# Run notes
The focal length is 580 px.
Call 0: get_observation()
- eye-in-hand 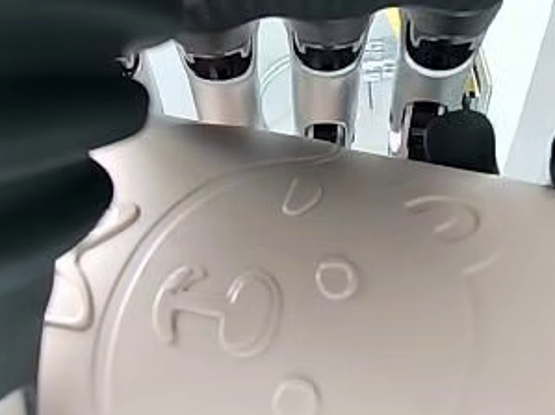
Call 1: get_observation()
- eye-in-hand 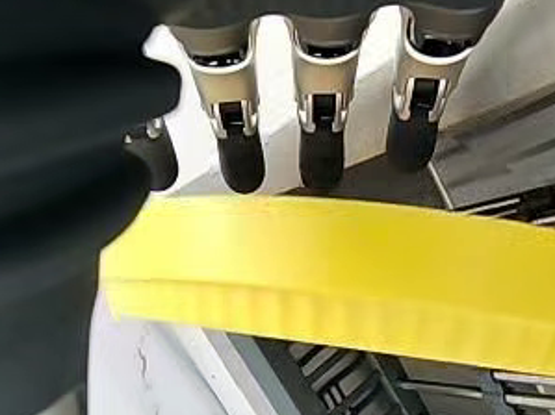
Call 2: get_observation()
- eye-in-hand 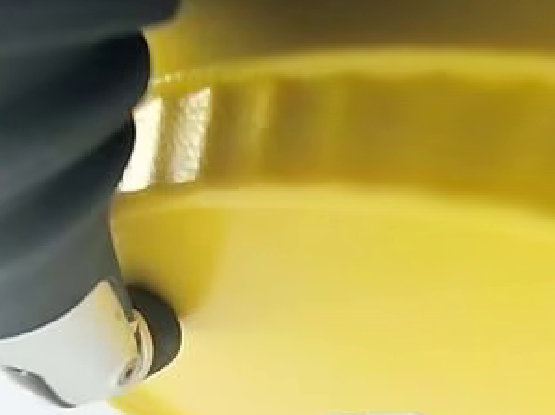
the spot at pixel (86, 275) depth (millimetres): 79
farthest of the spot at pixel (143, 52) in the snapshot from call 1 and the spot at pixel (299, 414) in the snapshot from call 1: spot at pixel (299, 414) in the snapshot from call 1
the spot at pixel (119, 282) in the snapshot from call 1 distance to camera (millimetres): 163
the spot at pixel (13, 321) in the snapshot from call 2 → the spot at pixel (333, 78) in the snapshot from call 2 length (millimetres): 52
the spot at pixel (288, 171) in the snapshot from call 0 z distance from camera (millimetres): 89
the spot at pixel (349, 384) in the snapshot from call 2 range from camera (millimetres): 125
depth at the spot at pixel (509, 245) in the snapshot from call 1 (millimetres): 128
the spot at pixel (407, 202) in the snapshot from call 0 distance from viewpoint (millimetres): 85
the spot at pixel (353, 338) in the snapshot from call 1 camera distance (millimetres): 141
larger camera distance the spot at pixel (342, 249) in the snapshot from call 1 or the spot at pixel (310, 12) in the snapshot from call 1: spot at pixel (342, 249) in the snapshot from call 1
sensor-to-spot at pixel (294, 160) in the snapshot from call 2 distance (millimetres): 70
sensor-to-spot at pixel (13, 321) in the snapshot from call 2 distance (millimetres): 78
